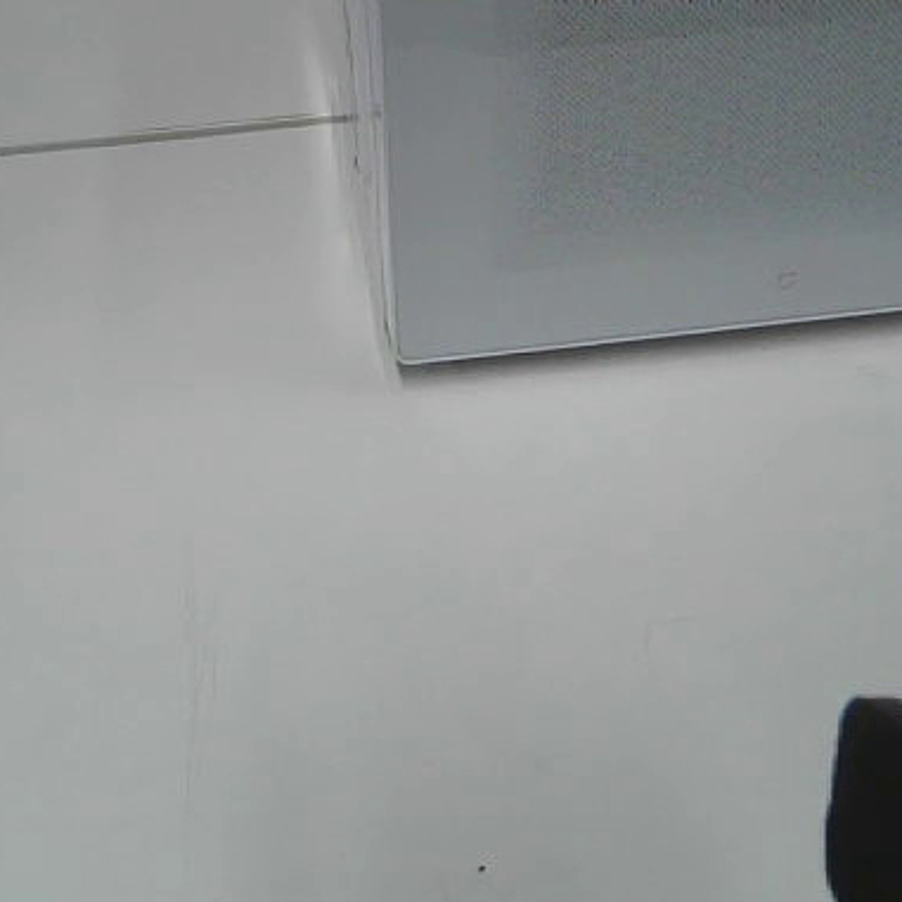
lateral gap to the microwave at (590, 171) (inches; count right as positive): 3.5
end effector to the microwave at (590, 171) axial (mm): 375
